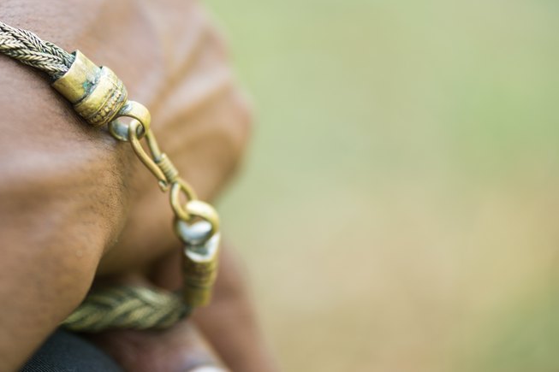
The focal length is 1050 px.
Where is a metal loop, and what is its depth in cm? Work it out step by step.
Position in the image: (144, 153)
Endpoints: (131, 121), (165, 189)
Size in the image = √((165 − 131)² + (189 − 121)²) = 76 px
True size ≈ 1.3 cm
Distance from the camera = focal length × true size ÷ size in the image = 1050 × 1.3 ÷ 76 = 18.0 cm
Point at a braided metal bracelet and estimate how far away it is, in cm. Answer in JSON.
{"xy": [120, 125], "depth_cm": 17.6}
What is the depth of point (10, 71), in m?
0.164
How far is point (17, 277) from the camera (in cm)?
15.5
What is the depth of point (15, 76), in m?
0.164
